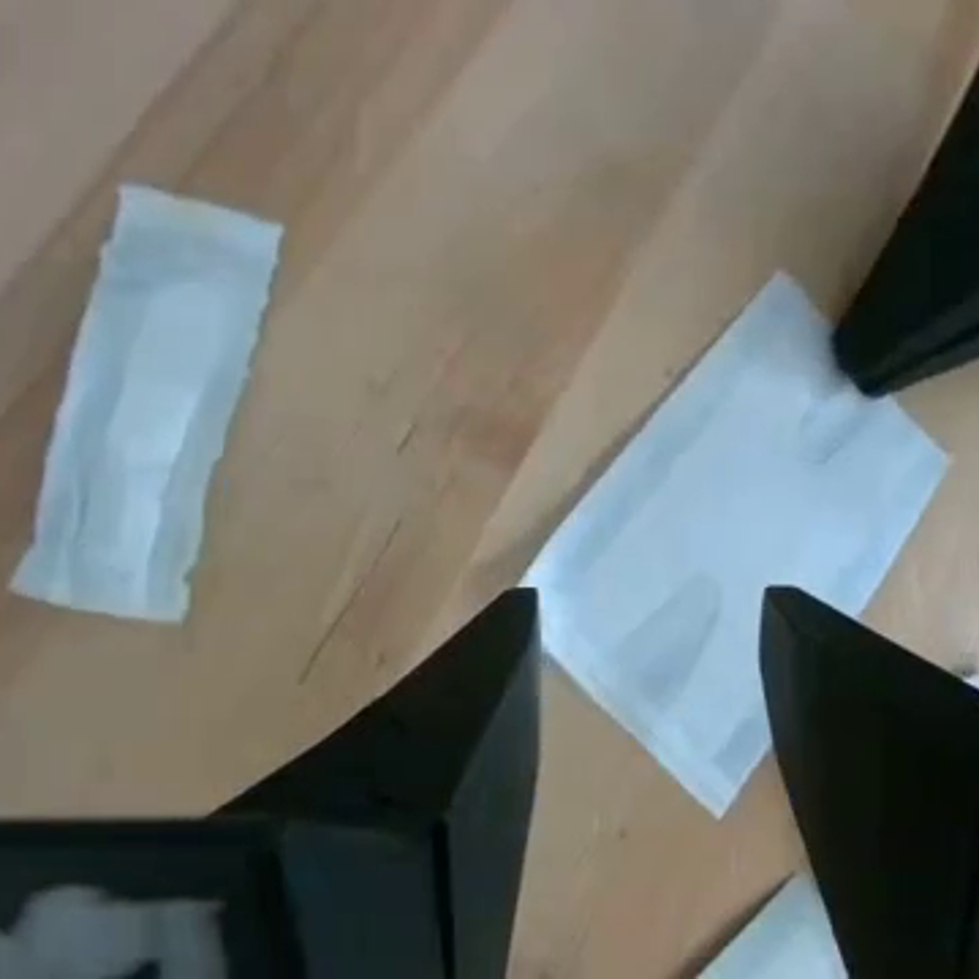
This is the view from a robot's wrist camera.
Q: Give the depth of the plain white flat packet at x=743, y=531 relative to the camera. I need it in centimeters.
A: 16.0 centimeters.
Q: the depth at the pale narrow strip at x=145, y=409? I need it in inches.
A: 4.8 inches.
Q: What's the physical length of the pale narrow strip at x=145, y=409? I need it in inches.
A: 2.4 inches.
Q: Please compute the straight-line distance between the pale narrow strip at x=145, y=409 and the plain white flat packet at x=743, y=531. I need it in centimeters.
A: 9.8 centimeters.
